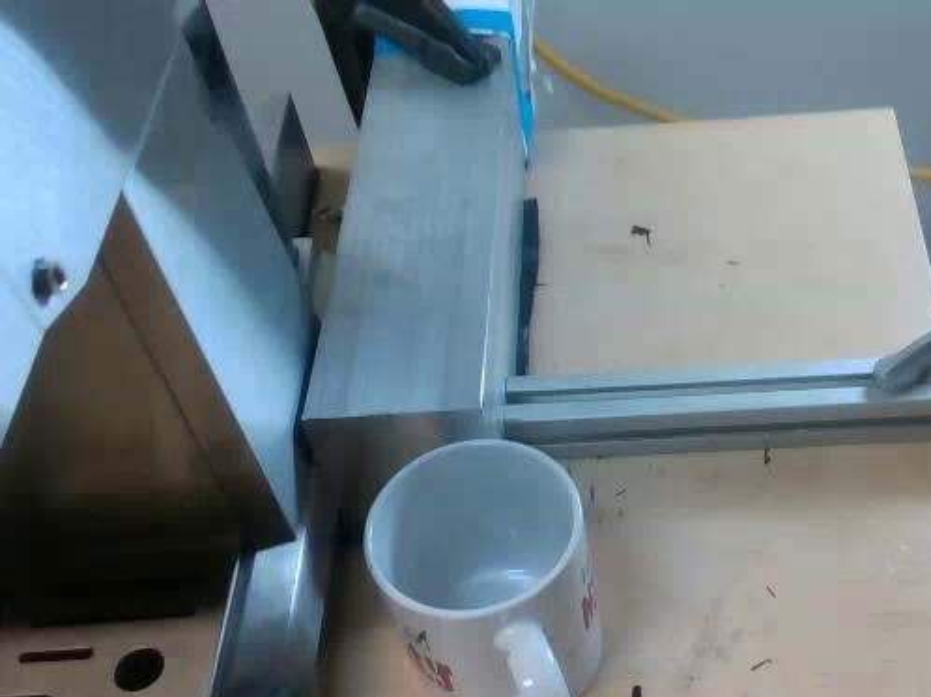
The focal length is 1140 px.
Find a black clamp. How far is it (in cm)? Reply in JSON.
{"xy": [432, 36], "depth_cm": 63.9}
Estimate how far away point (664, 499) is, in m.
0.539
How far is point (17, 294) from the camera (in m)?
0.290
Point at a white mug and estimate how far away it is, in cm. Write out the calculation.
Location: (483, 589)
Edge pixels: (400, 631), (594, 600)
Size in pixels = sqrt((594 - 400)^2 + (631 - 600)^2) = 196 px
True size ≈ 7.5 cm
Distance from the camera = focal length * true size / size in pixels = 1140 * 7.5 / 196 = 43.6 cm
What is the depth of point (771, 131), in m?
0.713
